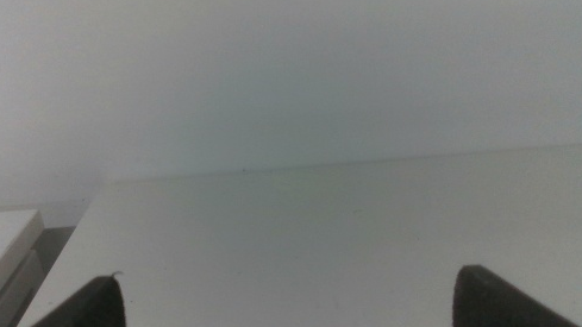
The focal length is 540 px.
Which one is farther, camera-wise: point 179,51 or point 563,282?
point 179,51

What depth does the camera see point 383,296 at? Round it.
42 cm

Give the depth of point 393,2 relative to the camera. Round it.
57 cm

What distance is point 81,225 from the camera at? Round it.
56 cm

